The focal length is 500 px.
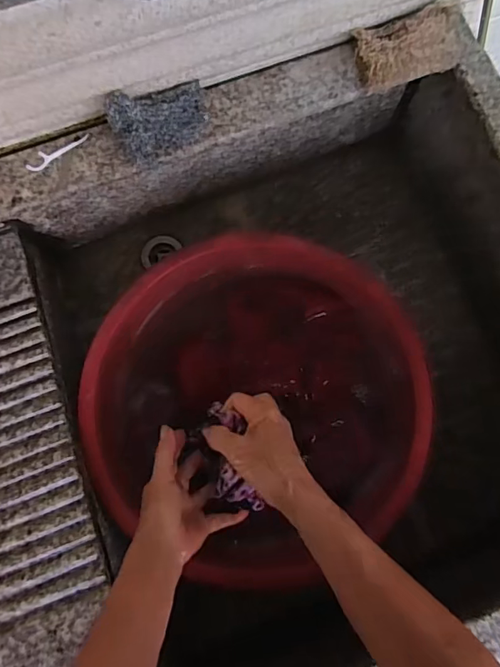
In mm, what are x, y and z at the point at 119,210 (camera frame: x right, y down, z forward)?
(-173, -163, 661)

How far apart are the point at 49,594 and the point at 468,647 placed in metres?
0.363

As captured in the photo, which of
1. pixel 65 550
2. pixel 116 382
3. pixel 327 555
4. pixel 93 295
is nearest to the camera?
pixel 327 555

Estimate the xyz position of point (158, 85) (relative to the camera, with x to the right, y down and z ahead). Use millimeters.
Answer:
(-88, -239, 480)

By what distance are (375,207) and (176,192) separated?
275mm

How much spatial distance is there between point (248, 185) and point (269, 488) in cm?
45.8

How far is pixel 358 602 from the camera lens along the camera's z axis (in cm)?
36.8

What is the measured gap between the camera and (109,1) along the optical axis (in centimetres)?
37.8

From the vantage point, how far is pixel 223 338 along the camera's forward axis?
59.6 cm

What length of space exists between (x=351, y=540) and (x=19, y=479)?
1.103 feet

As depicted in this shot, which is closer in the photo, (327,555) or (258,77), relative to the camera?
(327,555)

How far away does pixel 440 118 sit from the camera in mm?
601

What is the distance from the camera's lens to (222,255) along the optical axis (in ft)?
1.933

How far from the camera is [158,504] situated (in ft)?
1.472

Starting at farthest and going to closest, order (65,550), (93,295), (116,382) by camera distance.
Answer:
(93,295) > (116,382) > (65,550)

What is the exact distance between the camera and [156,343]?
580mm

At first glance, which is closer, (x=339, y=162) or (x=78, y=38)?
(x=78, y=38)

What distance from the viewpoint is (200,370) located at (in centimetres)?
59.5

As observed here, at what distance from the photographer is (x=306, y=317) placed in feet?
1.954

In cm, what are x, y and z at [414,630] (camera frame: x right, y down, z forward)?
(11.4, 20.5, 34.3)

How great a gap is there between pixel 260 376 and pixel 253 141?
11.52 inches

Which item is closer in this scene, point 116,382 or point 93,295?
point 116,382

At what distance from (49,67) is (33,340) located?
0.913 ft
